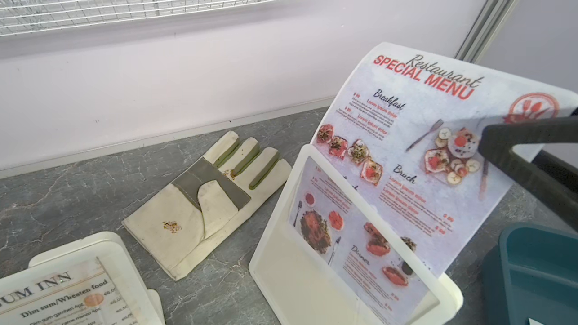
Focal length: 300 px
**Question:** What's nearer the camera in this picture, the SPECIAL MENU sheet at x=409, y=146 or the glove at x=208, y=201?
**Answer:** The SPECIAL MENU sheet.

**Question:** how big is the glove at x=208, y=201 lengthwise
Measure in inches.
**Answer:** 9.7 in.

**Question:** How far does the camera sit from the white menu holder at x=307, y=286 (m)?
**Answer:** 0.314 m.

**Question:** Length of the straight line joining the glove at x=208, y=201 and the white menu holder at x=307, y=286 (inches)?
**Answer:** 8.8 in.

